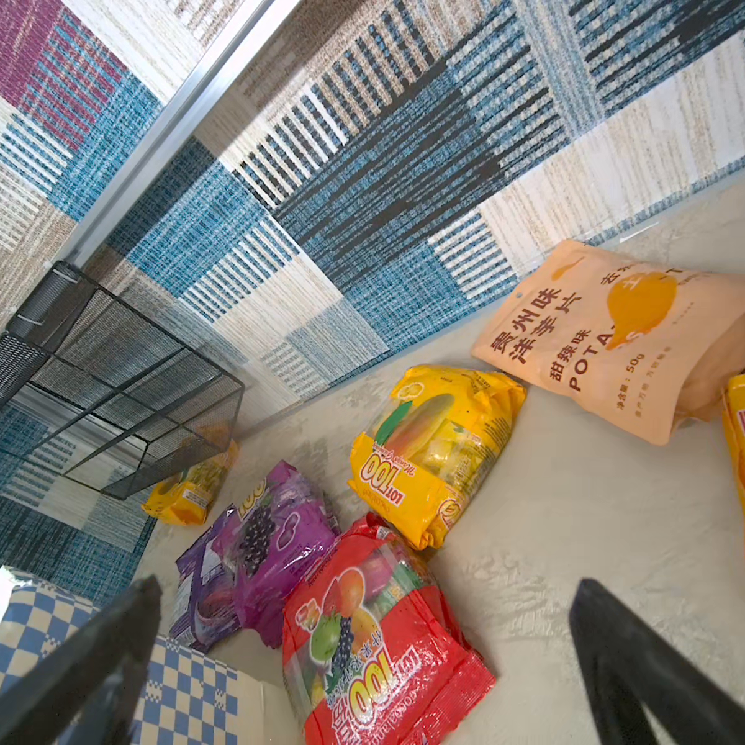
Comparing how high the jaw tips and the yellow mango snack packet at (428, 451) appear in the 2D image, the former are lower.
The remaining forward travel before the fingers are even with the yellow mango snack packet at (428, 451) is 10 inches.
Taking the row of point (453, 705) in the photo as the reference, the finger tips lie above it.
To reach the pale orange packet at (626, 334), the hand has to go right.
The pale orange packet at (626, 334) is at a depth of 13 inches.
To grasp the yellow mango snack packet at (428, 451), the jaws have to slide right.
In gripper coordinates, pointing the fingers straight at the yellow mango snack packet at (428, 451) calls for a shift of 2 inches right and 6 inches down.
